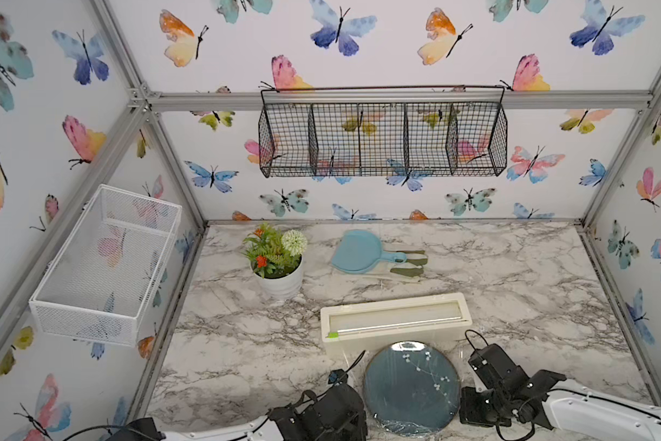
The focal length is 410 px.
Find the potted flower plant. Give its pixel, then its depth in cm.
(275, 258), 90.4 cm
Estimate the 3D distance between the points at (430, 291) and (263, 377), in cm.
46.4
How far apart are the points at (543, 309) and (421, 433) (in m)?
0.46
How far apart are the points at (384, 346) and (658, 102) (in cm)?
84.6
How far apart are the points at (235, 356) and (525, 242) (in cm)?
84.7
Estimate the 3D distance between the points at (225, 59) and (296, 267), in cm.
48.8
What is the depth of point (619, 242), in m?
1.13
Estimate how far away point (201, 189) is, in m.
1.17
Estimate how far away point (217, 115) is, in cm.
100.3
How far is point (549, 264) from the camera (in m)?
1.13
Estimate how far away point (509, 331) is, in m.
1.00
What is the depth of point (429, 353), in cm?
93.3
